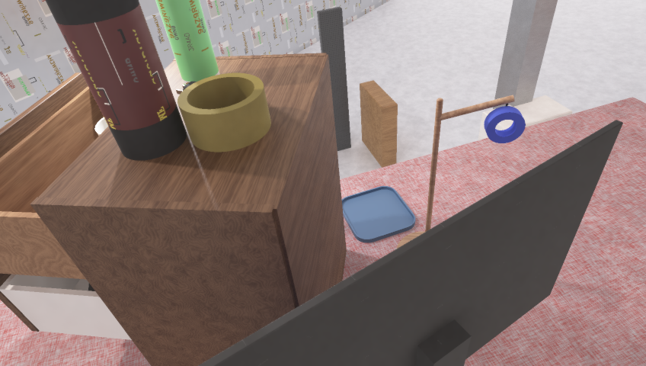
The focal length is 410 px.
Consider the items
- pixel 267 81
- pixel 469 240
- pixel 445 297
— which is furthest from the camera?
pixel 267 81

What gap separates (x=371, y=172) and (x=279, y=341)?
85.7 cm

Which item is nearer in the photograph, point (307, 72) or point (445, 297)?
point (445, 297)

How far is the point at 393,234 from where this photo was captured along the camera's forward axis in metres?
0.949

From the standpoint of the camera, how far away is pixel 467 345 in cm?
46.4

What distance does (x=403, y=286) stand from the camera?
365 millimetres

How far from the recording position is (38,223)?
0.468 meters

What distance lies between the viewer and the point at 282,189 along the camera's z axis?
39.9cm

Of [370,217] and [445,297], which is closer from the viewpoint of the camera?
[445,297]

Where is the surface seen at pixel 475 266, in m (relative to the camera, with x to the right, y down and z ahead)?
(0.159, 0.087, 0.430)

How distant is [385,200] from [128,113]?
719 millimetres

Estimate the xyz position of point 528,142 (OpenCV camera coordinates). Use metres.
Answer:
(0.580, -0.113, 1.167)

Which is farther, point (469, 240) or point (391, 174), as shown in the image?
point (391, 174)

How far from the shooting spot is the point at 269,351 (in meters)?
0.304

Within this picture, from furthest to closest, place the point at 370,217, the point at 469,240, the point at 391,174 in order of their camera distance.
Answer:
the point at 391,174 > the point at 370,217 > the point at 469,240

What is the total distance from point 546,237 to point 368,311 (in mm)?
278

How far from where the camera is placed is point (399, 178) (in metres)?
1.102

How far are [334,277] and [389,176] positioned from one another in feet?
1.427

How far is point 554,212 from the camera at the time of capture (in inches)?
18.55

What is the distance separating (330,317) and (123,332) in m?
0.433

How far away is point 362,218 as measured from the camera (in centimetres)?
99.8

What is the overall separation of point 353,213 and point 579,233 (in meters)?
0.500

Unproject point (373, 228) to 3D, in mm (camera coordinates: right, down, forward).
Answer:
(119, 106, 969)
